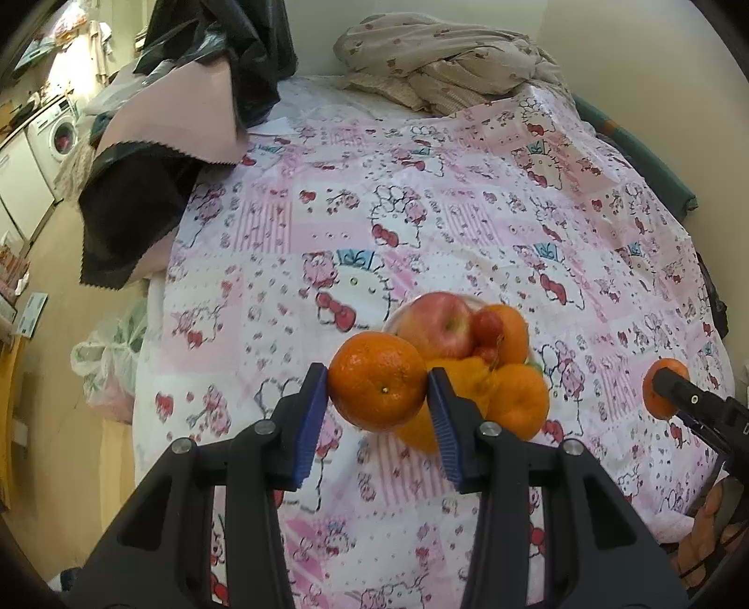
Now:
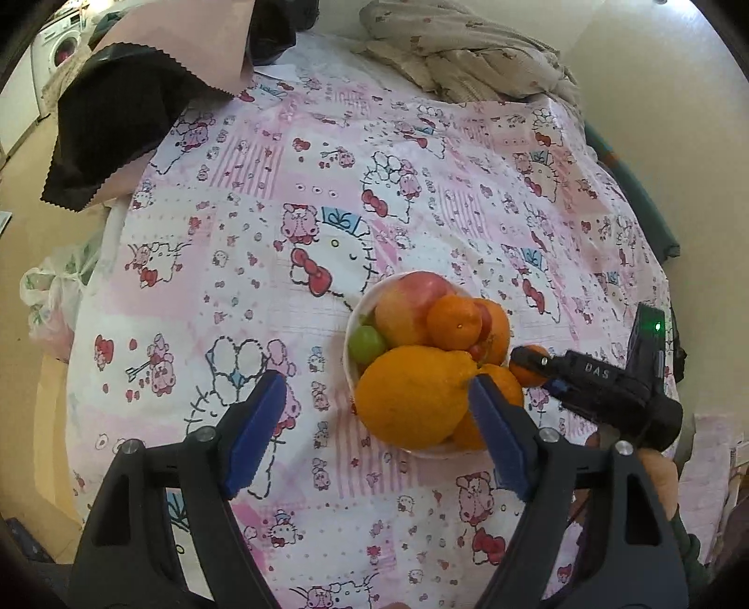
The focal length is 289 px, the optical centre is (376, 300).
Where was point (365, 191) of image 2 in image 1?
[374, 226]
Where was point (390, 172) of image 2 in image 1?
[394, 203]
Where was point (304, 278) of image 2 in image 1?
[331, 317]
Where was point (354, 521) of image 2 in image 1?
[401, 526]
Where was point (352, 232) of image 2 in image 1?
[368, 268]
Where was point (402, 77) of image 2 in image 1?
[390, 102]
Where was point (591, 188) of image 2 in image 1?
[593, 164]
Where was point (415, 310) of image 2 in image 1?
[430, 328]
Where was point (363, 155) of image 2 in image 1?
[366, 192]
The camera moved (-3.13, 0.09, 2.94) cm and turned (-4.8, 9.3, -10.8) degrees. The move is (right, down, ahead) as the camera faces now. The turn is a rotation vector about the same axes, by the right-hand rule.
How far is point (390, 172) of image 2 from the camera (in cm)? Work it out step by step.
Same point in image 1: (394, 203)
Lens distortion: too large to triangulate
Depth ≈ 42.1 cm
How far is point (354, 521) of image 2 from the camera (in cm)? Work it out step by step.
Same point in image 1: (401, 526)
Lens distortion: too large to triangulate
Depth ≈ 19.7 cm
